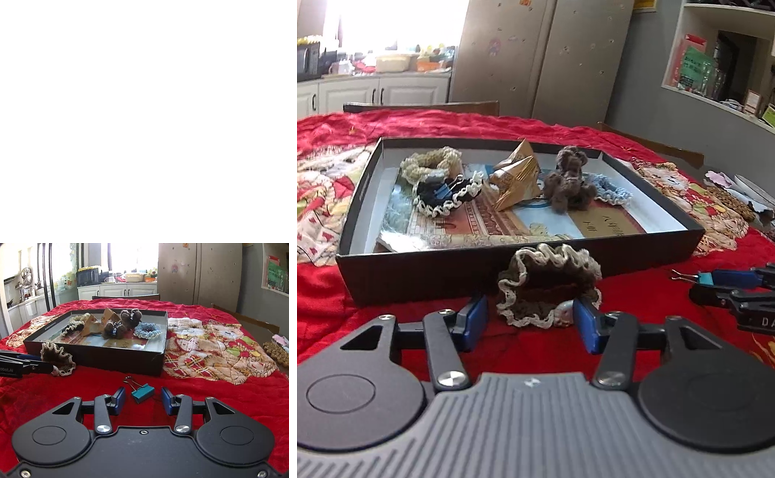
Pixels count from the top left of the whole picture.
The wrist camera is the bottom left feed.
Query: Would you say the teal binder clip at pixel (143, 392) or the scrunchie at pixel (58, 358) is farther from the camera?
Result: the scrunchie
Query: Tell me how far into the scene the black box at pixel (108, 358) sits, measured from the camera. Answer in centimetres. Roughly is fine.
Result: 20 centimetres
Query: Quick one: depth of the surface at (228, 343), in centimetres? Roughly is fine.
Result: 28 centimetres
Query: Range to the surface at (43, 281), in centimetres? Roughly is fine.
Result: 126 centimetres
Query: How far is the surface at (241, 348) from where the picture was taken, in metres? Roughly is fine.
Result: 0.27 metres
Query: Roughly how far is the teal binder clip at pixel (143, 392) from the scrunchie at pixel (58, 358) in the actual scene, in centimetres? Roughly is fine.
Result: 16 centimetres
